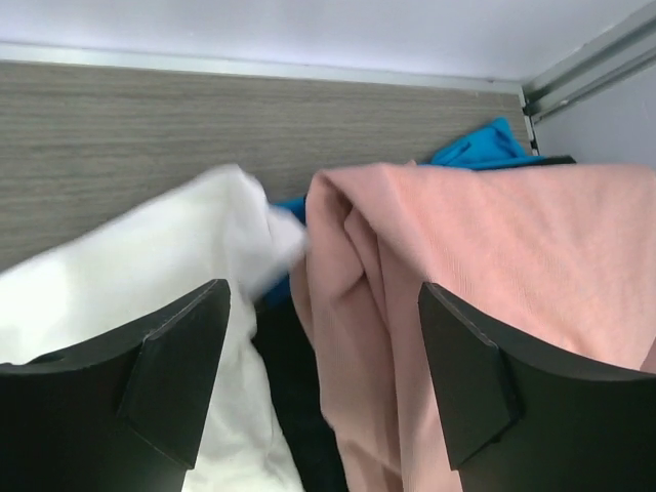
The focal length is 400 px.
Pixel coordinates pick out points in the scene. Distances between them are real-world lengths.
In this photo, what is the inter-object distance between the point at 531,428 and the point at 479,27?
10.04 inches

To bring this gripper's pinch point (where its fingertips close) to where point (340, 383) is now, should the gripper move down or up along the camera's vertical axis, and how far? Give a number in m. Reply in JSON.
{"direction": "down", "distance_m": 0.035}

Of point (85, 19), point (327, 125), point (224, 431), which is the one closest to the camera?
point (224, 431)

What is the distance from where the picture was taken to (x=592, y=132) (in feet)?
1.05

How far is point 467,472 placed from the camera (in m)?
0.10

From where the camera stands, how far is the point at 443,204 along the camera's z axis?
7.22 inches

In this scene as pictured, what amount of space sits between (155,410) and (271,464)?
0.286 ft

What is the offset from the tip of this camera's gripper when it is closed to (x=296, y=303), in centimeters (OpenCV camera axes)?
(-1.1, 0.7, 2.2)

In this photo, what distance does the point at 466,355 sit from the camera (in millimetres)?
101

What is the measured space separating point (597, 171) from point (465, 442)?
8.38 inches

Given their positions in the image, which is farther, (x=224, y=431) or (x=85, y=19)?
(x=85, y=19)

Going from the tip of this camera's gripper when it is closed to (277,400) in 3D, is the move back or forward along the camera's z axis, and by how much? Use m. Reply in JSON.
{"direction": "forward", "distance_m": 0.019}

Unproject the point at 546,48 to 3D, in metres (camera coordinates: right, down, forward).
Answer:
(0.160, -0.145, 0.292)

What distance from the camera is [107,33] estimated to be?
0.19 m

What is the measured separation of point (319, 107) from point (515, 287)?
5.79 inches

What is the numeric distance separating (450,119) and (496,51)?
0.199 ft

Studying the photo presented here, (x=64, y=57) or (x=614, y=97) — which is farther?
(x=614, y=97)

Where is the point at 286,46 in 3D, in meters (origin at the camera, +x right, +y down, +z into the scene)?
(-0.025, -0.116, 0.232)

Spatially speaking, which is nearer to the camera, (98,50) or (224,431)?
(224,431)

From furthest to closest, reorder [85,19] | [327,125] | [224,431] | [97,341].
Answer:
1. [327,125]
2. [85,19]
3. [224,431]
4. [97,341]

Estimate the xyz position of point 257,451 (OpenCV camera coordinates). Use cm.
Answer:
(-2.8, 8.2, 15.8)

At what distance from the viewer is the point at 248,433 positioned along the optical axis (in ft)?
0.52

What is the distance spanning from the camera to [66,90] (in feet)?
0.61

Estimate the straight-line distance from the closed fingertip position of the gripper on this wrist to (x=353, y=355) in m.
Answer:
0.03

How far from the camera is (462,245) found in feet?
0.60

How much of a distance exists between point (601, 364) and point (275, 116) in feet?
0.64

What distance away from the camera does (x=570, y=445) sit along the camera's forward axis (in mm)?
60
